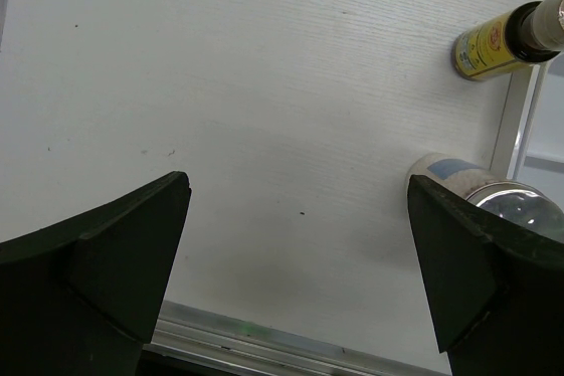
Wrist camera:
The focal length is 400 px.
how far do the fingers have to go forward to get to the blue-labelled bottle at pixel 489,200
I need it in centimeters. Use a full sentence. Counting only the direction the gripper points, the blue-labelled bottle at pixel 489,200 is ahead of the jaw tips by 1.9 centimeters.
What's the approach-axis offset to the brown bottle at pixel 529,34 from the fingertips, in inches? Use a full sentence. The brown bottle at pixel 529,34 lies ahead of the gripper tips, along the gripper axis, by 3.9 inches.
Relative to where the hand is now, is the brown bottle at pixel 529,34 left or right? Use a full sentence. To bring the tool in line with the brown bottle at pixel 529,34, nudge it right.
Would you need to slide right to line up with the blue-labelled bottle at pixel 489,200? yes
